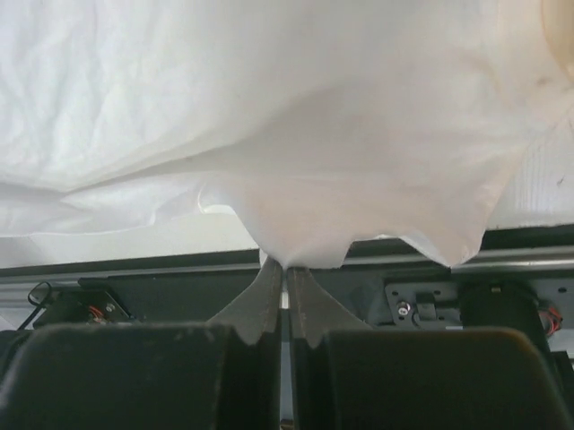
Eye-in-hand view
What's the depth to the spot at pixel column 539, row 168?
Around 24.9 cm
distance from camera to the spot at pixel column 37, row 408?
Around 2.9 cm
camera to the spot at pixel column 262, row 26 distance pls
Around 24.0 cm
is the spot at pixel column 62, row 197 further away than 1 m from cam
No
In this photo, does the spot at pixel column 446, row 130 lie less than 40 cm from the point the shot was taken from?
Yes
